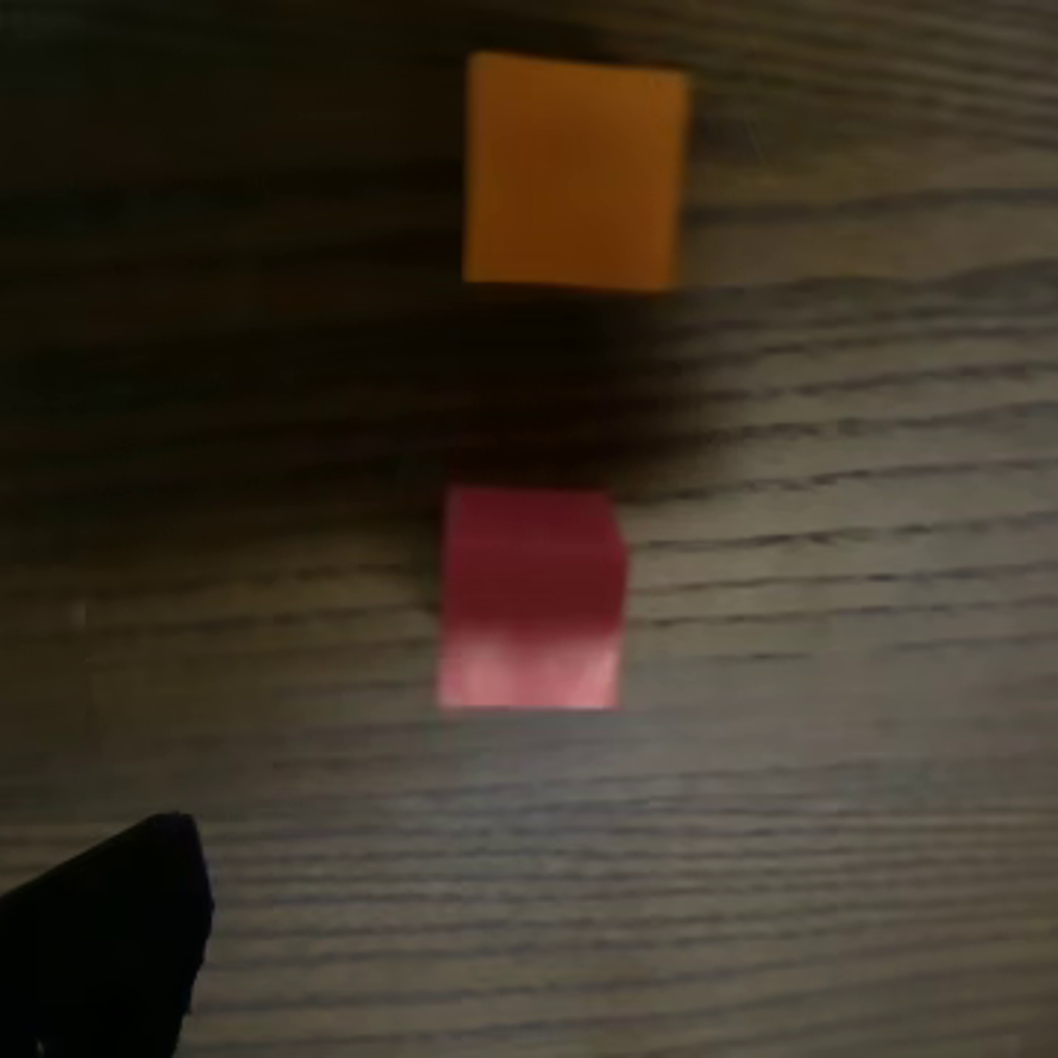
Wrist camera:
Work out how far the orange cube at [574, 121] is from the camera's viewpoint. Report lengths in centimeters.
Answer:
11 cm from the camera.
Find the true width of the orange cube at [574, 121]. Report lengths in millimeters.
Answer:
It measures about 25 mm.
